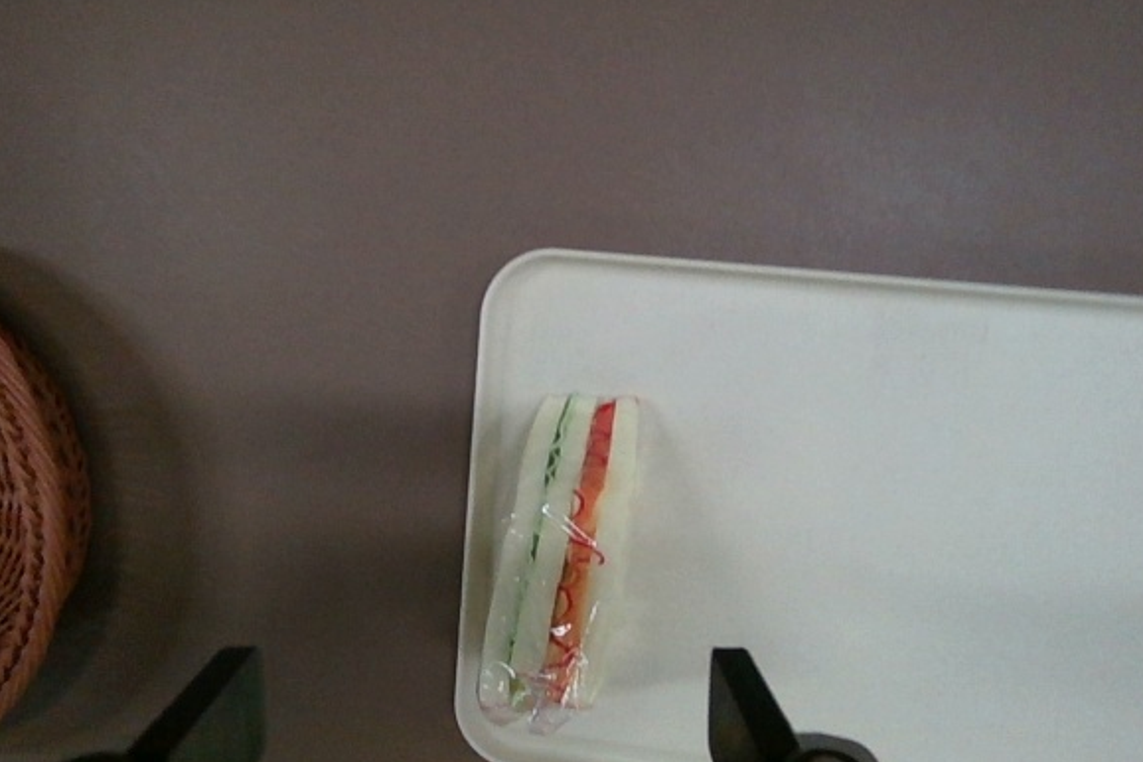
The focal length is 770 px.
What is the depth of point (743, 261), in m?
0.357
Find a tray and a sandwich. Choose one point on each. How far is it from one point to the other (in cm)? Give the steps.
Tray: pixel (881, 514), depth: about 36.0 cm
Sandwich: pixel (561, 551), depth: about 35.0 cm
Offset across the image: about 15.2 cm
Depth offset = 36.0 - 35.0 = 1.0 cm
Straight-line distance = sqrt(offset across the image^2 + depth offset^2) = sqrt(15.2^2 + 1.0^2) = 15.2 cm
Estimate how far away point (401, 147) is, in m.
0.374
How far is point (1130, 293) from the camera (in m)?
0.334
